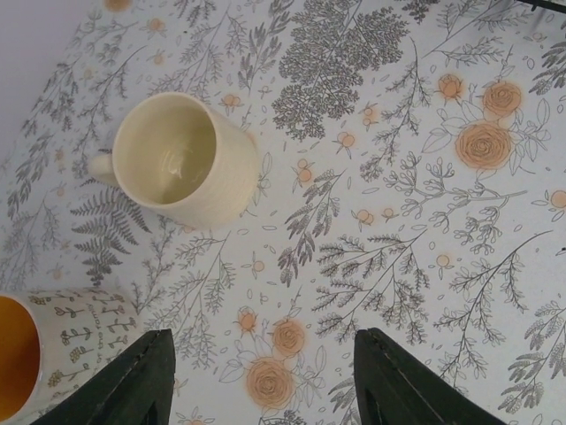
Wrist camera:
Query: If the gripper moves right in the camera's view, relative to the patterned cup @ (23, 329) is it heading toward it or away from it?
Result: Away from it
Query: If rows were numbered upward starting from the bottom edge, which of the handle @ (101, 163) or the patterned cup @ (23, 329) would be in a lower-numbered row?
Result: The patterned cup
